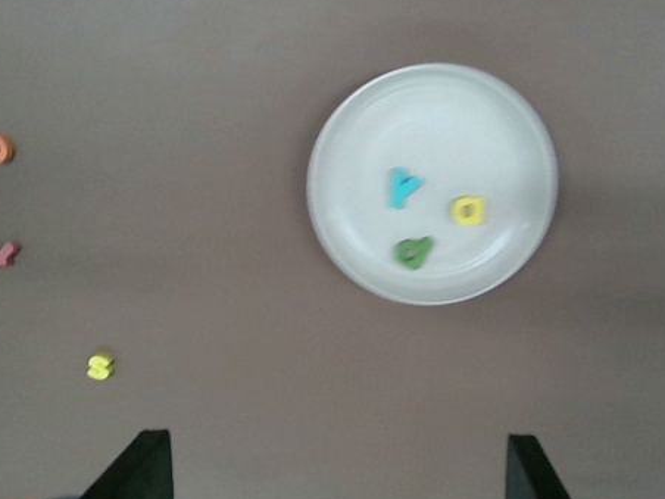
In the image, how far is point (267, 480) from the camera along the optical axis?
596 mm

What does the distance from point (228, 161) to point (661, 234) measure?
14.85 inches

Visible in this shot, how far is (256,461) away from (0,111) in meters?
0.402

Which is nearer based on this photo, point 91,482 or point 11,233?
point 11,233

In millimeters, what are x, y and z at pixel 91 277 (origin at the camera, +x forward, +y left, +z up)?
(548, 222, -26)

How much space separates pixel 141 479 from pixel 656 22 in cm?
46.8

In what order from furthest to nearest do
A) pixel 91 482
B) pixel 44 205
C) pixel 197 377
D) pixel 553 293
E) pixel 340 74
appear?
pixel 91 482 > pixel 197 377 > pixel 44 205 > pixel 553 293 > pixel 340 74

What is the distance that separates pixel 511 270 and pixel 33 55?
437 mm

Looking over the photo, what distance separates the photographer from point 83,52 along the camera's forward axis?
483 millimetres

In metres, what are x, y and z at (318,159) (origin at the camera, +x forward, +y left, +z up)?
(0.459, 0.011, 0.072)

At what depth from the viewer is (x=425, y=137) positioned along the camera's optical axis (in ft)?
1.514

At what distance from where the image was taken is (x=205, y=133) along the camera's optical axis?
1.611 ft

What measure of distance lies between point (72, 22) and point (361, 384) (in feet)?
1.316

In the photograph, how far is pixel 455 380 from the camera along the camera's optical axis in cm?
53.2

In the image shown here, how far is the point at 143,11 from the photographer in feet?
1.532

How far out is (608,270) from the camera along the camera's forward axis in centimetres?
48.1

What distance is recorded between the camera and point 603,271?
481 millimetres

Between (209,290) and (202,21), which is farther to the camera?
(209,290)

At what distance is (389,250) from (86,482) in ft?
1.360

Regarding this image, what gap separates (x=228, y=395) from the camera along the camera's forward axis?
22.42 inches

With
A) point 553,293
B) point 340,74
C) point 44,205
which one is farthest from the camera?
point 44,205

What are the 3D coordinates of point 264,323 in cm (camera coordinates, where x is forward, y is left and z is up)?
(54.0, 6.3, -6.9)

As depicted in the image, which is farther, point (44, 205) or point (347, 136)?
point (44, 205)
